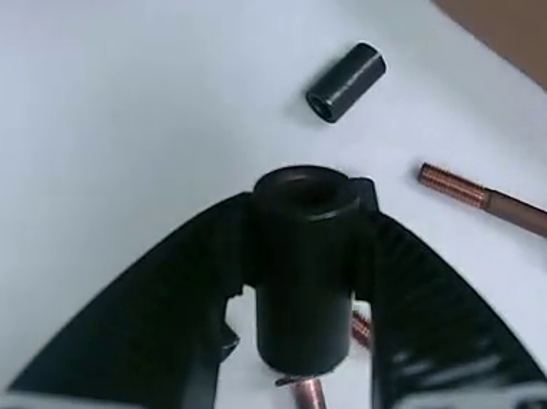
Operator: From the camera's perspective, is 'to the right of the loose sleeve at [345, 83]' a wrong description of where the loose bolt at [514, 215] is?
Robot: No
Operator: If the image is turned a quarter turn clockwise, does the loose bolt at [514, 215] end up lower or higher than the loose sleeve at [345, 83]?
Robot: Lower
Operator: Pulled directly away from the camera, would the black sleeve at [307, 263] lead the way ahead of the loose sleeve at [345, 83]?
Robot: No
